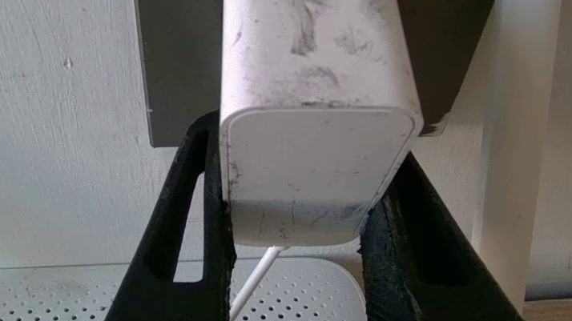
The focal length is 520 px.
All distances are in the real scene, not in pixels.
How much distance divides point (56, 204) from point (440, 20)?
139 millimetres

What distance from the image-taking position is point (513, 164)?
0.137m

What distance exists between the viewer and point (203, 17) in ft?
0.415

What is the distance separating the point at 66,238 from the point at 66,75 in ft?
0.249

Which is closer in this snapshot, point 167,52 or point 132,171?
point 167,52

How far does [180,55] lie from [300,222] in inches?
2.20

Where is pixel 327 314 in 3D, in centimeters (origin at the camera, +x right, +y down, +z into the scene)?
(1.5, 5.8, 19.9)

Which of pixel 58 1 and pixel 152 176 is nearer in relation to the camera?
pixel 58 1

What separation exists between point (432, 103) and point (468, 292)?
8.9 centimetres

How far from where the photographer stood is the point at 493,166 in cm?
13.9

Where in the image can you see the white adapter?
(316,54)

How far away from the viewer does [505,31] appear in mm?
130

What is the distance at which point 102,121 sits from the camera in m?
0.157

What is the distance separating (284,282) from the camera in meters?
0.206

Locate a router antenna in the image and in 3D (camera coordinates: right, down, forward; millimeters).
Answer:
(520,116), at (58, -11, 133)

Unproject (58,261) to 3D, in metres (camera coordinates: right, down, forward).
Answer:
(-0.092, 0.041, 0.202)

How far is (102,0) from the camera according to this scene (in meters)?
0.130

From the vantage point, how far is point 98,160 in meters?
0.167

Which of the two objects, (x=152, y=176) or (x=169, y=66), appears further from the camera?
(x=152, y=176)
